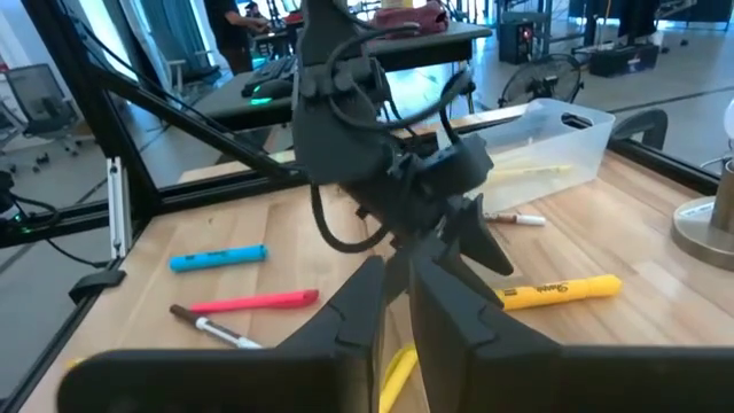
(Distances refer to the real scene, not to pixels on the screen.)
<question>how far apart pixel 700,53 and pixel 54,137
Round it.</question>
<answer>6.6 m</answer>
<question>how far apart pixel 590,139 and pixel 466,187
Round it.</question>
<answer>0.3 m</answer>
<question>how far apart pixel 509,31 and pixel 535,137
Round it.</question>
<answer>4.3 m</answer>
